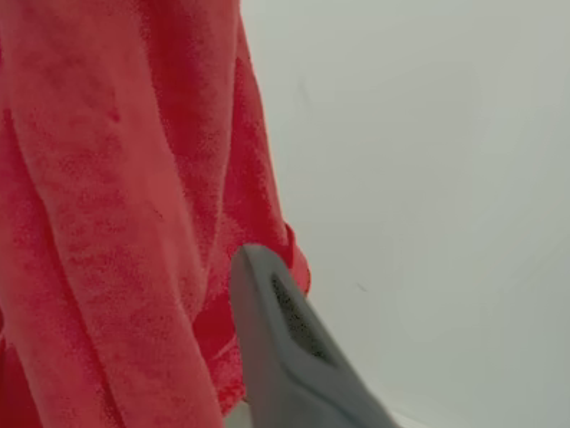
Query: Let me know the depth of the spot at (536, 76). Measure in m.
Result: 0.56 meters
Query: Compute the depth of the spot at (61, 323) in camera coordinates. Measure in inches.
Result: 5 inches
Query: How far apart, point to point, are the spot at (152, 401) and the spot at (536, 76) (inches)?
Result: 19 inches
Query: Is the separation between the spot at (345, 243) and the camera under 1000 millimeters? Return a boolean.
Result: True
